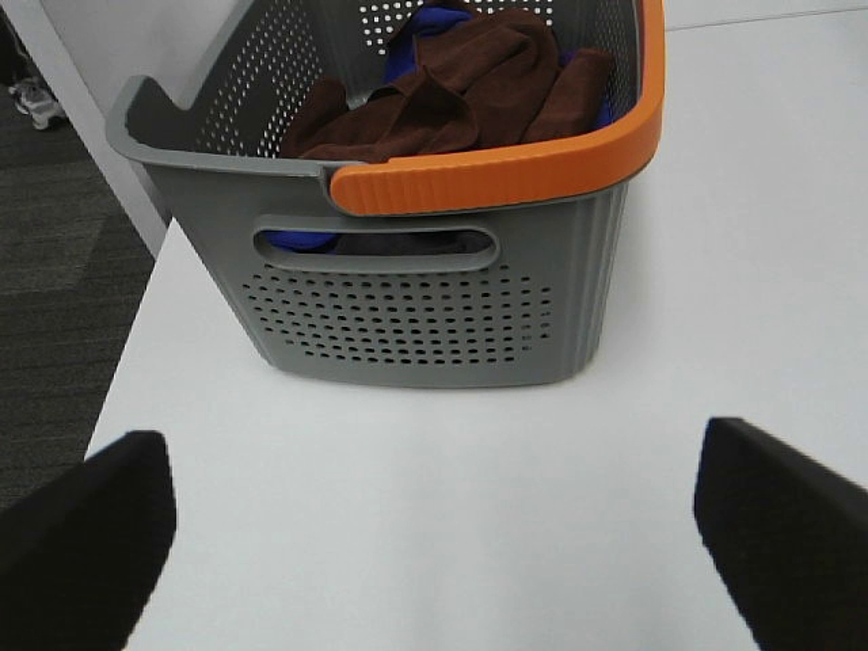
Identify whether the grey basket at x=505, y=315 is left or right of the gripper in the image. Easy: right.
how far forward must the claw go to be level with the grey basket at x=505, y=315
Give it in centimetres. The grey basket at x=505, y=315 is 23.2 cm ahead.
